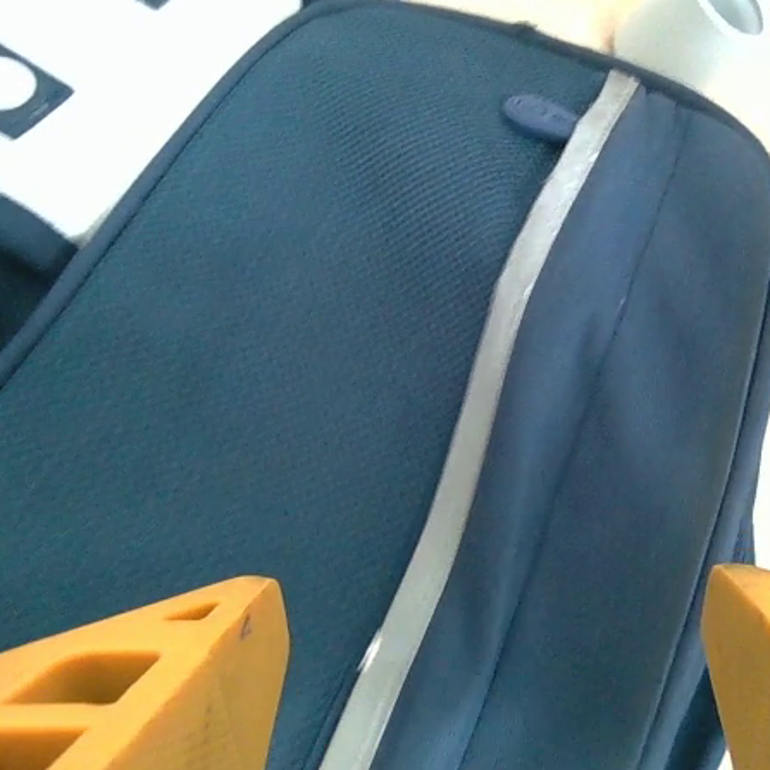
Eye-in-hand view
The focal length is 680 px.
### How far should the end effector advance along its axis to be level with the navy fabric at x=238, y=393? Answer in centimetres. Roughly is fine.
6 cm

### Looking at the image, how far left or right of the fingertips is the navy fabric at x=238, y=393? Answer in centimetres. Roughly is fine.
left by 6 cm

